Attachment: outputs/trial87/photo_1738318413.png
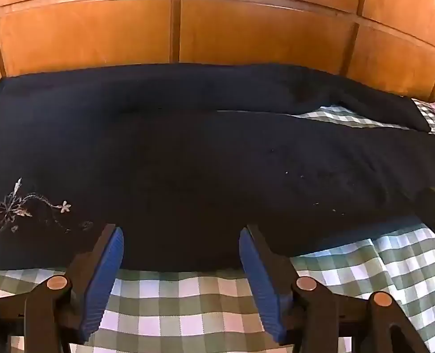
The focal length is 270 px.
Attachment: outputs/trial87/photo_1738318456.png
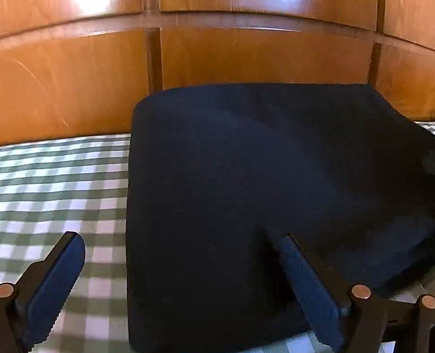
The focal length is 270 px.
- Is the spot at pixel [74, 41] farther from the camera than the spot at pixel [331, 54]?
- Nope.
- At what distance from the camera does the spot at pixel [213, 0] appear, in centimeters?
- About 29.7 centimetres.
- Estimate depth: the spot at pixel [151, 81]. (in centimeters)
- About 34.2 centimetres.
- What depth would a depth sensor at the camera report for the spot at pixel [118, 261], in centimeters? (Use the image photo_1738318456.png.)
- About 18.9 centimetres.
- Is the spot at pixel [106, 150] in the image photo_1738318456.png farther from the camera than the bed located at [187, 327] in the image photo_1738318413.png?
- Yep.
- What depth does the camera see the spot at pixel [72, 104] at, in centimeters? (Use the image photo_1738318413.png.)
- About 31.2 centimetres.
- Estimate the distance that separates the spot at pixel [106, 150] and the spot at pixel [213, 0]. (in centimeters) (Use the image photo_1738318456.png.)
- About 23.4 centimetres.
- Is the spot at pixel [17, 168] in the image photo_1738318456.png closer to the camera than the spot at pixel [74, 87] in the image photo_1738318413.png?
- Yep.
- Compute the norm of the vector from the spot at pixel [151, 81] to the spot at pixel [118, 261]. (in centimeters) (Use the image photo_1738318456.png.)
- About 24.4 centimetres.
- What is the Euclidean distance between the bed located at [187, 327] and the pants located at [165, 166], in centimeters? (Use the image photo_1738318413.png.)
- About 15.9 centimetres.
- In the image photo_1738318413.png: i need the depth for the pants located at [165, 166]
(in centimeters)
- About 27.5 centimetres.
